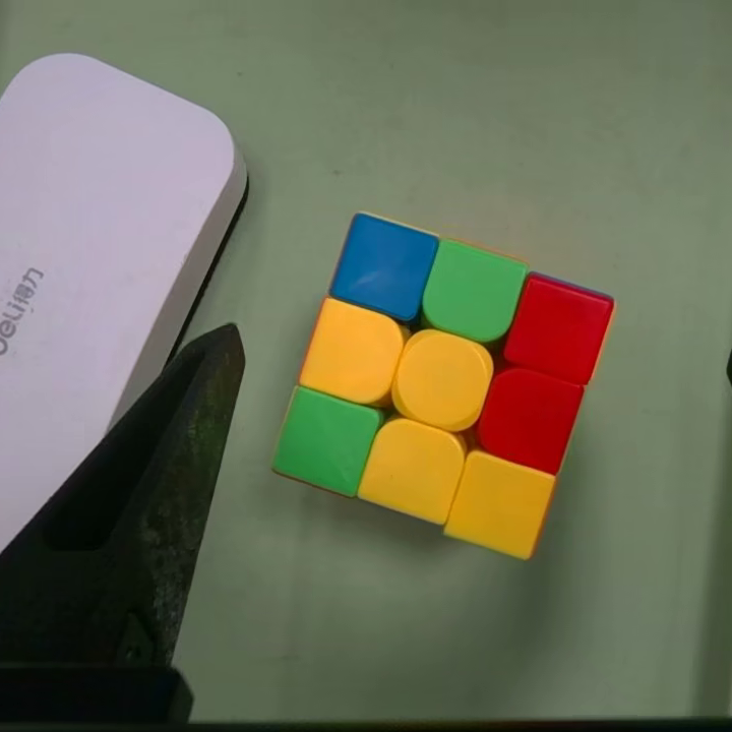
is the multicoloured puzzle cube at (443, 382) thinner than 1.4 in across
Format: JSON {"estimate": false}
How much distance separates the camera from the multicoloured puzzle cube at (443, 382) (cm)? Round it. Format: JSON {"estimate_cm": 13}
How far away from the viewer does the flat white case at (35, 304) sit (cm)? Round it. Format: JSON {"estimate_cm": 16}
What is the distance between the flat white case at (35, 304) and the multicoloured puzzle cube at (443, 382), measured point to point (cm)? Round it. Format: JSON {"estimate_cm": 10}
